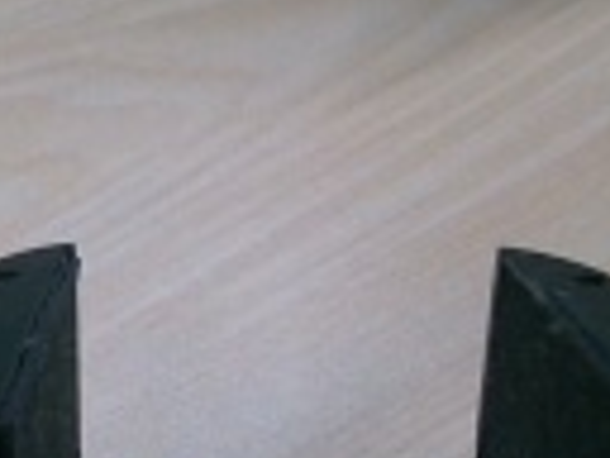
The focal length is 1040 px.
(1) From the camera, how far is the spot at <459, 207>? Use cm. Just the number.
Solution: 19.2
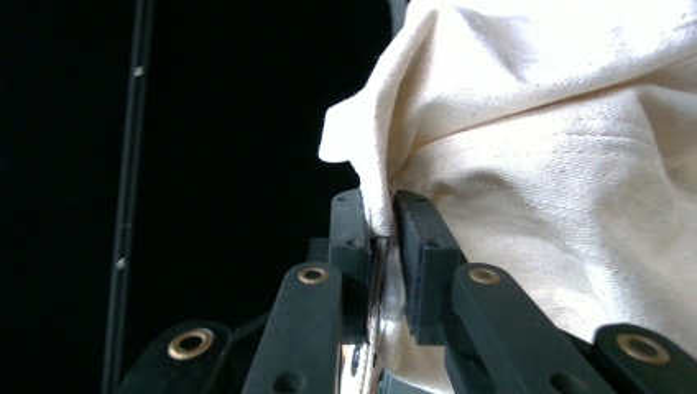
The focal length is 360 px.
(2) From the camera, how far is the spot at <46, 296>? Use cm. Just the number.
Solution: 94.6
